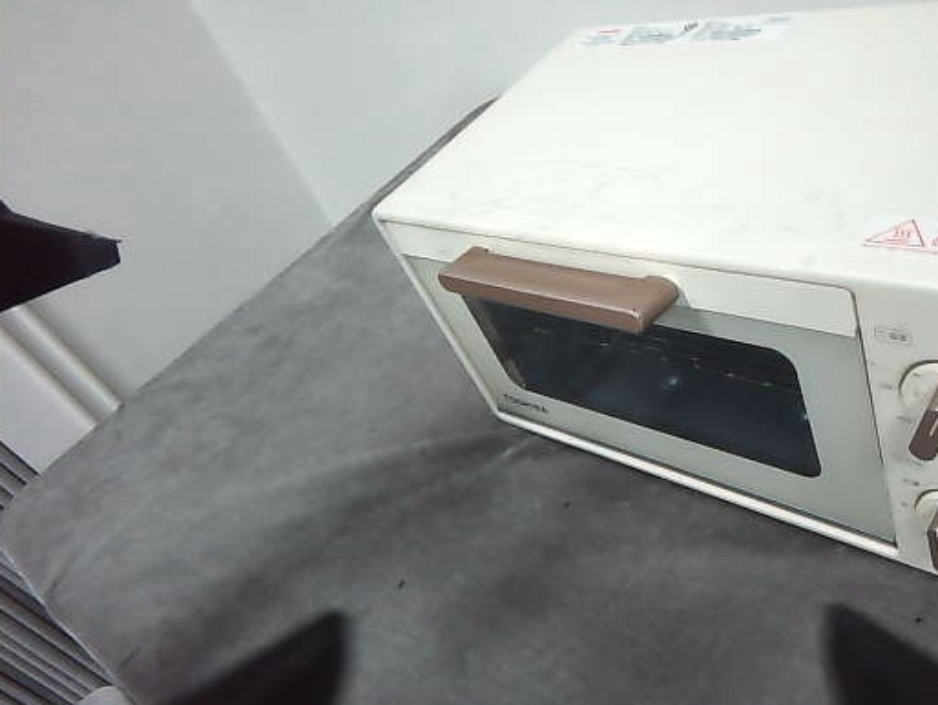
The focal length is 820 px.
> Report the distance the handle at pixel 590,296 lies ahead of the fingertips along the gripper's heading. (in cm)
Around 25.6 centimeters forward.
